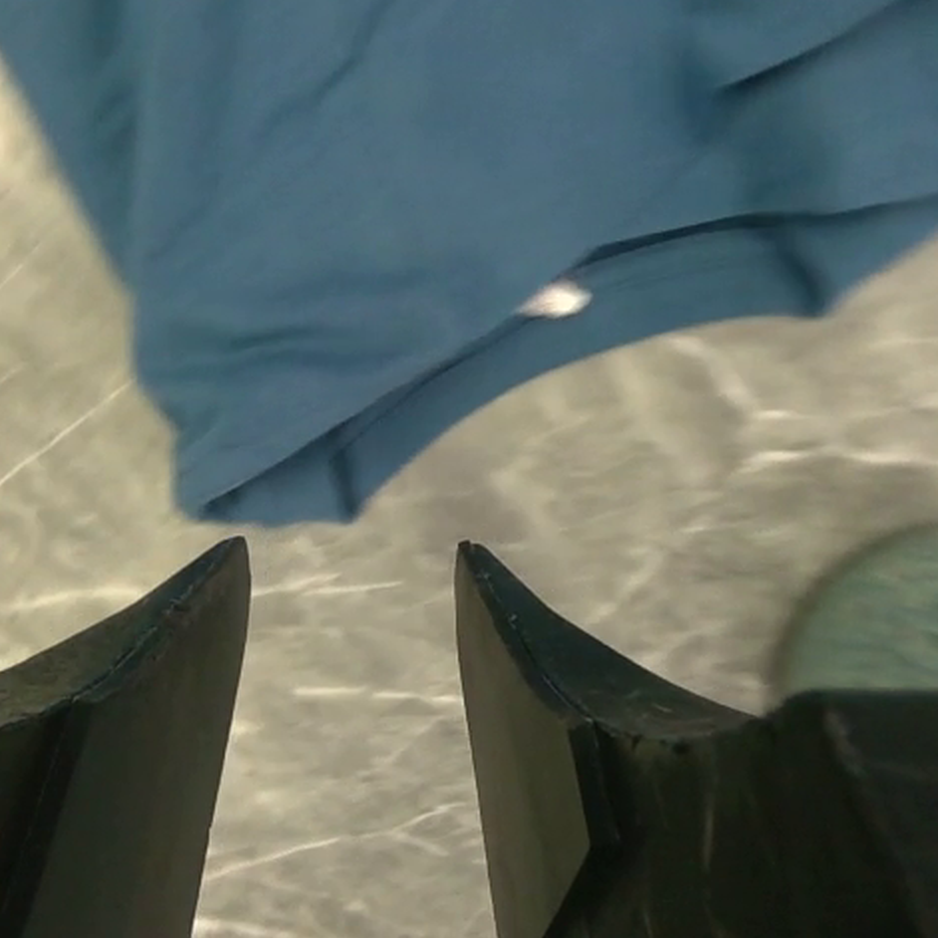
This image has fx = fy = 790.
the t-shirt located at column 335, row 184 along-axis offset from fingertips ... 0.109m
fingertip distance (the small white label) ... 0.122m
sideways offset of the t-shirt from fingertips ... 0.006m left
